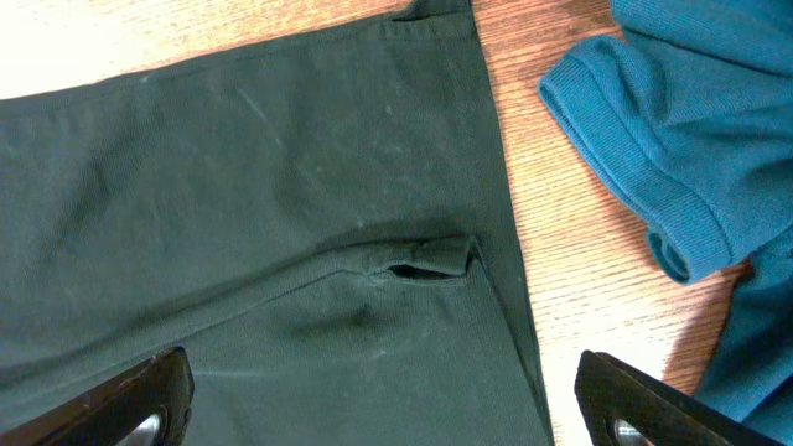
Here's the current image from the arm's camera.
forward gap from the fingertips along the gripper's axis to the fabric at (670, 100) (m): 0.113
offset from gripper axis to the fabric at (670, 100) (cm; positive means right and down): [12.3, -4.6]
